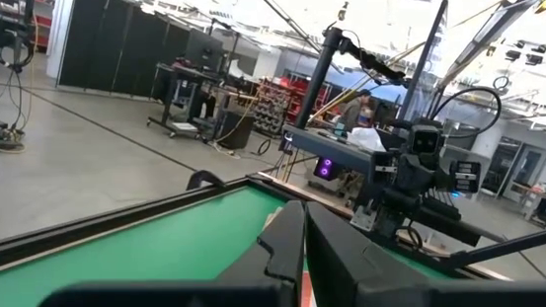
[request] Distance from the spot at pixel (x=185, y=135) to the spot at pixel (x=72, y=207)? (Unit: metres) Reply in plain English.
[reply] They're about 2.12 meters apart.
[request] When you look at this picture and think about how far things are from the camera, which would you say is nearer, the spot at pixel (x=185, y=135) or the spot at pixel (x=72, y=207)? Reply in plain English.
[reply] The spot at pixel (x=72, y=207) is closer.
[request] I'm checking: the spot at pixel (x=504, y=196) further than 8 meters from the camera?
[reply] no
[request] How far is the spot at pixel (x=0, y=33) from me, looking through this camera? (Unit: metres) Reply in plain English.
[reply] 2.42 meters.
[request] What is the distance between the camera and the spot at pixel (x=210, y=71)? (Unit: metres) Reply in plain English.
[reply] 4.13 meters.
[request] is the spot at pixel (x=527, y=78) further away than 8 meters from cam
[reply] no
